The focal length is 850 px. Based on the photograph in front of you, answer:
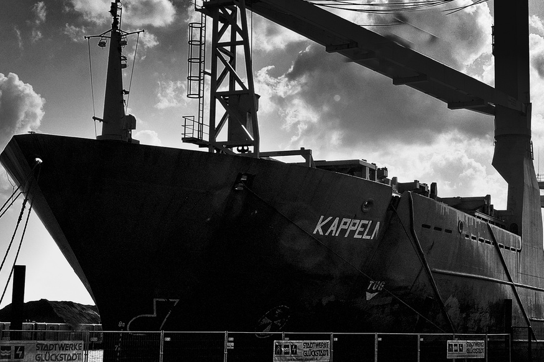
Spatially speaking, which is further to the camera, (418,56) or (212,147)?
(418,56)

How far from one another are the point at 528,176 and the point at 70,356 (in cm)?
1939

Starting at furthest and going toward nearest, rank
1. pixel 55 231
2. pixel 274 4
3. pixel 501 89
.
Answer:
pixel 501 89, pixel 274 4, pixel 55 231

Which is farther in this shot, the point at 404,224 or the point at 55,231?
the point at 404,224

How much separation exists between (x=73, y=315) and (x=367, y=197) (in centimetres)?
4767

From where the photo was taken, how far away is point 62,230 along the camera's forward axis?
53.8 feet

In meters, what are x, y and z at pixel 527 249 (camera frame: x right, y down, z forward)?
(8.92, 2.40, 29.59)

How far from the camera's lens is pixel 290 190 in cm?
1741

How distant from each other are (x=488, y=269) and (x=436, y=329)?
13.8ft

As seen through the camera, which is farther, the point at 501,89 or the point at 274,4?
the point at 501,89

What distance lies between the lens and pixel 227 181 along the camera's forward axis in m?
16.8

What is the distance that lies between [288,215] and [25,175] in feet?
17.2

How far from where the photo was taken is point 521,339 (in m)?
27.9

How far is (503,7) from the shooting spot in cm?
2900

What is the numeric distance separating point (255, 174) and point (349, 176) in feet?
8.69

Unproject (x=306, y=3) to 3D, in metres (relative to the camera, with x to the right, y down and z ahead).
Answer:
(0.88, -4.48, 21.15)

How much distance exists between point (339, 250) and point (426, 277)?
3.79 meters

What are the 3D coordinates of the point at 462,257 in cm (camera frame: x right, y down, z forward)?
(526, 212, 2346)

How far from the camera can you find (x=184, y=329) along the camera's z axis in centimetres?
1714

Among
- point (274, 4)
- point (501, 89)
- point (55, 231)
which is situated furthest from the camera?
point (501, 89)

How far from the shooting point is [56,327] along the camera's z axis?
4260cm

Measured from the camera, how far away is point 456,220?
76.2 ft

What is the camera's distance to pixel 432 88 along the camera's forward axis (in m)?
25.7
